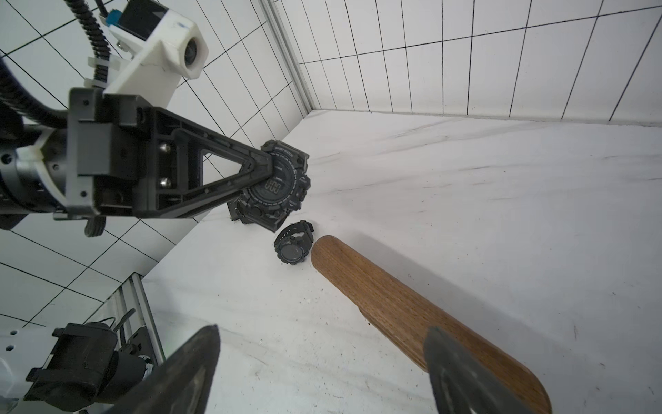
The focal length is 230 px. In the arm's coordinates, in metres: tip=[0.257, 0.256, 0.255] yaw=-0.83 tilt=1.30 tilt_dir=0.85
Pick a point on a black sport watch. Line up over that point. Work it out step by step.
Black sport watch: pixel (293, 246)
Where the gripper would land: below the image
Error right in the image ≈ -0.135 m
Error up in the image ≈ 0.218 m
Image right, in the arm's axes = (cos(yaw), sin(yaw)) = (cos(-0.83), sin(-0.83)) = (0.675, -0.738)
Image up, in the arm's axes = (-sin(yaw), cos(yaw)) = (0.738, 0.675)
Move = error right × image right + error up × image up = -0.135 × (0.675, -0.738) + 0.218 × (0.738, 0.675) = (0.070, 0.247) m
Target = tip + move = (0.257, 0.256) + (0.070, 0.247) = (0.327, 0.503) m
Distance to move = √(0.070² + 0.247²) = 0.257 m
Lined up before the move (within 0.02 m)? 0.257 ≥ 0.02, so no
